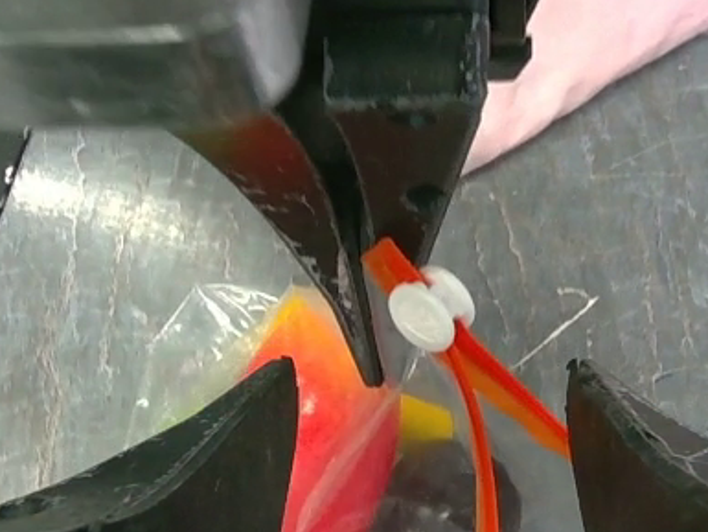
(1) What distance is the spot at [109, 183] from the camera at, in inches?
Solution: 16.2 inches
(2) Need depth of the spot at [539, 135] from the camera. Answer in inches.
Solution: 16.9 inches
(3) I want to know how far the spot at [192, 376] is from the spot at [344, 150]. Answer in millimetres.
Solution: 288 millimetres
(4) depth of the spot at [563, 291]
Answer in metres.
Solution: 0.411 metres
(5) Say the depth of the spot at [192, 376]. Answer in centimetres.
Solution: 39.2 centimetres
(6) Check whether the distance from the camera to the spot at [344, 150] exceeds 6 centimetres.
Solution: yes
